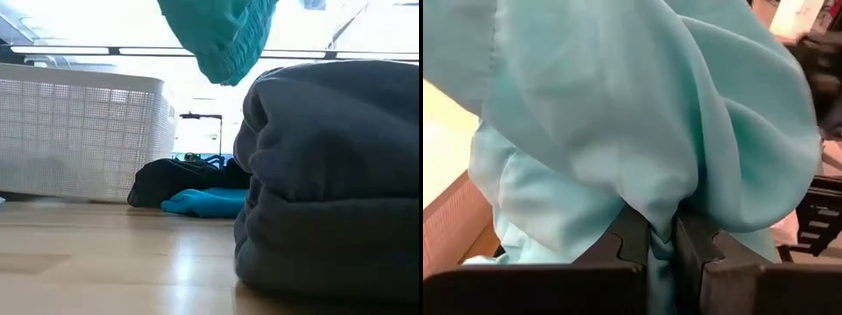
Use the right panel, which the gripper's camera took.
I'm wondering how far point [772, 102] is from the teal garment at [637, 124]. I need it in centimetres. 5.3 cm
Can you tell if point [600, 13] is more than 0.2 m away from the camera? no
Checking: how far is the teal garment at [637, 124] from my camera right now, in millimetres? 86 mm
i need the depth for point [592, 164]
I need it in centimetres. 9.3 cm
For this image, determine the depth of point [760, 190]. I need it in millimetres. 98 mm
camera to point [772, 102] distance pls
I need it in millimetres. 103 mm
